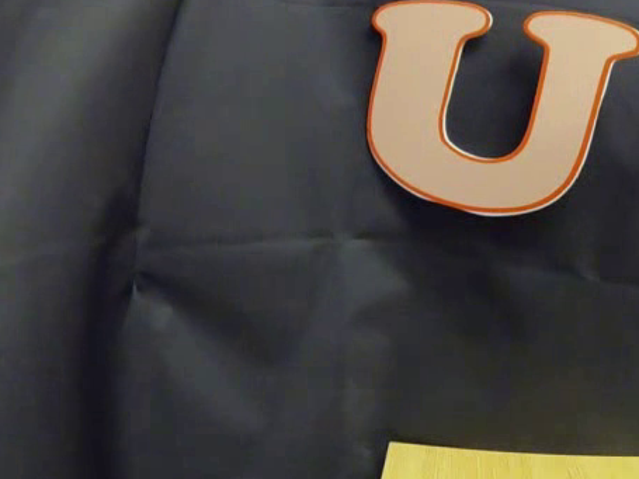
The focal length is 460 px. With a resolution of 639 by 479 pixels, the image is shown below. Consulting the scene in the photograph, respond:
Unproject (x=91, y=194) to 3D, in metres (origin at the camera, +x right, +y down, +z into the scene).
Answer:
(-0.268, -0.074, 0.480)

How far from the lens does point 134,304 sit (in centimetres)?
53.0

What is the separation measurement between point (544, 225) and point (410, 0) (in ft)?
1.245

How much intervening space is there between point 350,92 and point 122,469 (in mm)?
627

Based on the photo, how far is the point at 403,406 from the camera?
0.614 meters

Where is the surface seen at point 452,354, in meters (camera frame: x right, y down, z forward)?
(0.180, 0.177, 0.572)

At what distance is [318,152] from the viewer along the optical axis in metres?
0.582

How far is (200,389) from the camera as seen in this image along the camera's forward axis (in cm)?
56.7

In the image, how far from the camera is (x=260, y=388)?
0.605 m

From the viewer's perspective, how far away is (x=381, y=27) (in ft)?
1.738

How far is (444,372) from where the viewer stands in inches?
22.93

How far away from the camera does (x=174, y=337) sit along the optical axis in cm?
55.6

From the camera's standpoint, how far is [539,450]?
55.7 centimetres

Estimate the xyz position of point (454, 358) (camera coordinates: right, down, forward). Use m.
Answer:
(0.183, 0.184, 0.572)

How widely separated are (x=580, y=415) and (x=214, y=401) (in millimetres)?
535

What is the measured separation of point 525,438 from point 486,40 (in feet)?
2.119

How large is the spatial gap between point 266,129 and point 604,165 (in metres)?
0.417
